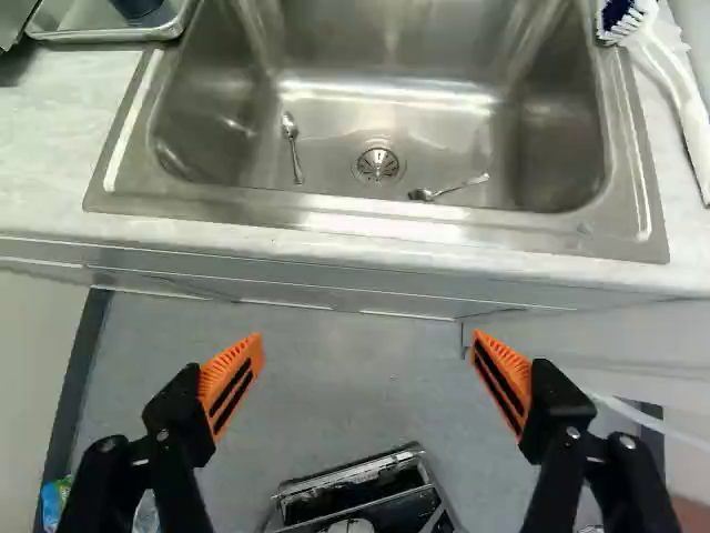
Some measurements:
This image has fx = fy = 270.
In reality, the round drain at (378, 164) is 3.8 in wide.
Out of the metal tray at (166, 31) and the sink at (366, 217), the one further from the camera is the metal tray.
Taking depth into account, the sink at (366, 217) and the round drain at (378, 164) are 12.0 in apart.
